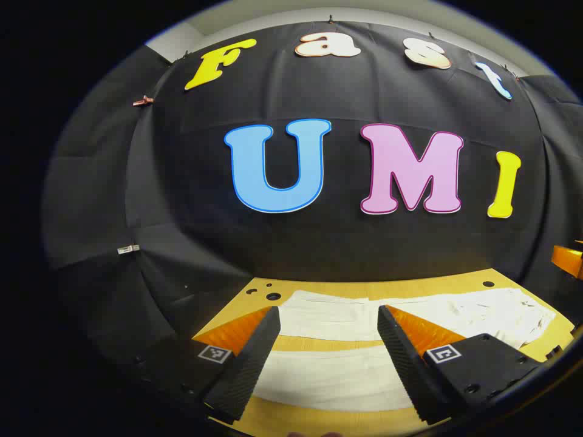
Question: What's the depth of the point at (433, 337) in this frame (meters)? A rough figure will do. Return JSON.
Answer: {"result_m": 0.07}

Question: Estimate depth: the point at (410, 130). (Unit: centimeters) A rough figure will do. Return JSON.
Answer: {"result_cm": 39}

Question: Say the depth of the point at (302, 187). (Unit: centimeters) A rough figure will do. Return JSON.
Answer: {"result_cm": 47}

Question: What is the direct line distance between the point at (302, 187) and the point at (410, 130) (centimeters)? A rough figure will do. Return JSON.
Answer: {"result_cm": 34}

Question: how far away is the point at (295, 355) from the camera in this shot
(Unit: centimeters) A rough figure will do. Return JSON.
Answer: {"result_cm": 34}

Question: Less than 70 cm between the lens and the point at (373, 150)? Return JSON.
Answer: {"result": true}

